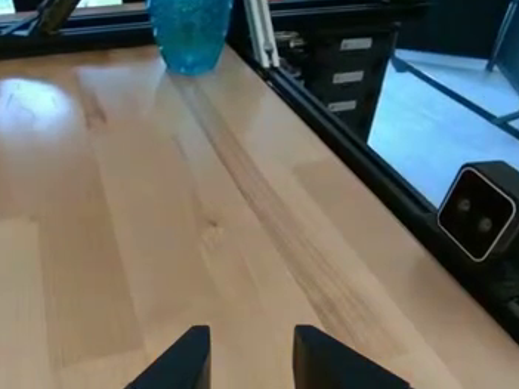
Tell me whether the jaws would still fall short of the blue vase once pushed 200 millimeters along their axis. Answer yes or no.
Answer: Yes
Am I supposed to move up or down in my camera frame to point at the blue vase?
Answer: Up
Does the blue vase lie on the left-hand or right-hand side of the gripper?
Answer: Left
